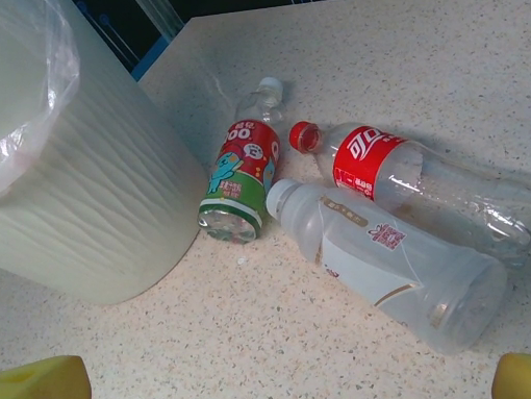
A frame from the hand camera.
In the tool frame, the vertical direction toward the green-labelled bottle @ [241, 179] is down.
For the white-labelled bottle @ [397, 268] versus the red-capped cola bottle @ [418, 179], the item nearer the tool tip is the white-labelled bottle.
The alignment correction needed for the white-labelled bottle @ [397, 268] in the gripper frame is 7 cm right and 7 cm down.
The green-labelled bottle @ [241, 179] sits 30 cm from the gripper's fingertips.
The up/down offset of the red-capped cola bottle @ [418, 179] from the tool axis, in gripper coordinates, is 3 cm down.
